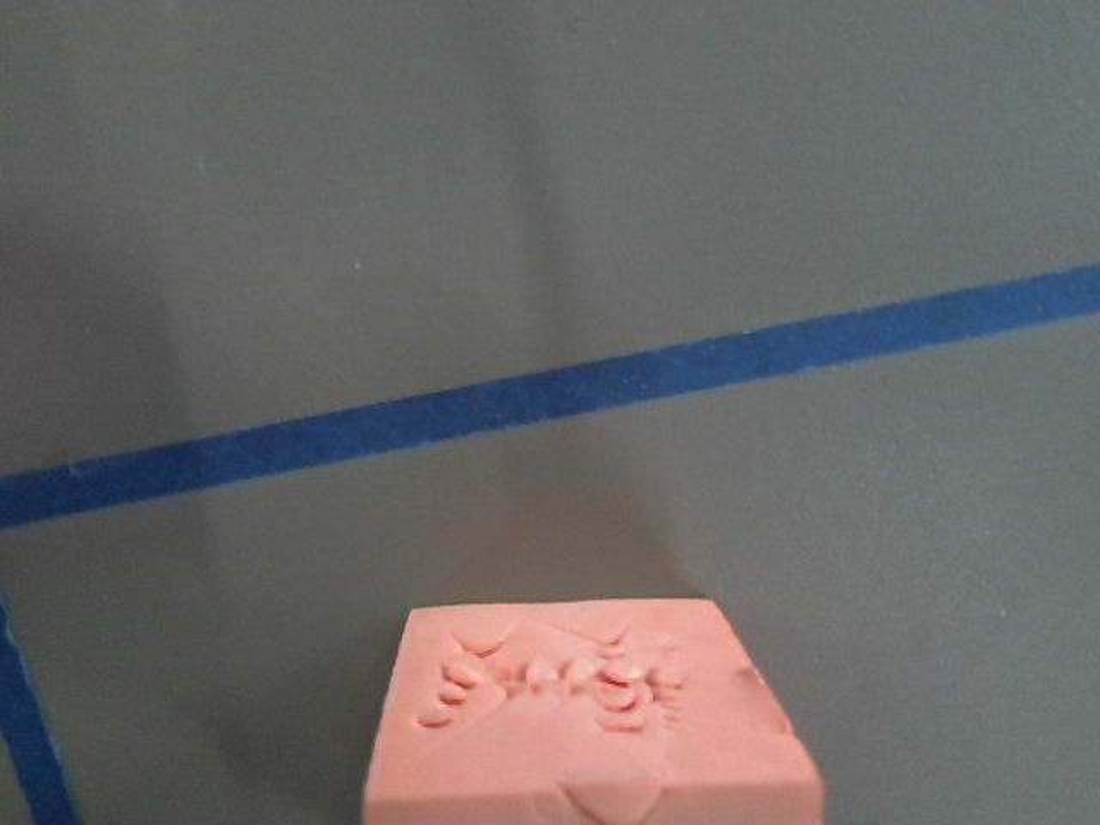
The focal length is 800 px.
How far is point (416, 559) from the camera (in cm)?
15.8
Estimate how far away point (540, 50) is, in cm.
14.2
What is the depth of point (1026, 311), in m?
0.16
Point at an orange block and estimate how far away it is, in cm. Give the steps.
Pixel: (612, 712)
Opposite edges: (384, 712), (782, 712)
Apparent span = 782 - 384 = 398 px
Physical span ≈ 6.1 cm
Depth = focal length × physical span / apparent span = 800 × 6.1 / 398 = 12.3 cm
